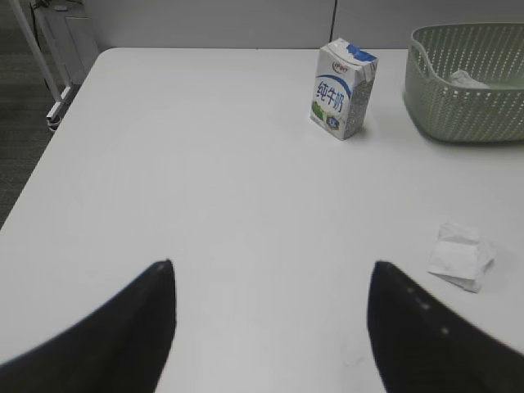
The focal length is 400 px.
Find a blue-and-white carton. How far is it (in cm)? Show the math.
Position in the image: (346, 69)
Opposite edges: (333, 134), (351, 43)
Size in pixels = √((351 − 333)² + (134 − 43)²) = 93 px
Real size ≈ 11.2 cm
Depth = focal length × real size ÷ size in pixels = 400 × 11.2 ÷ 93 = 48.2 cm
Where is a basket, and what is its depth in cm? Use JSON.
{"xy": [448, 112], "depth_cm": 47.4}
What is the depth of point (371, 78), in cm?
47.0
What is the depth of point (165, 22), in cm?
65.1
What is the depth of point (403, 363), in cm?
9.5
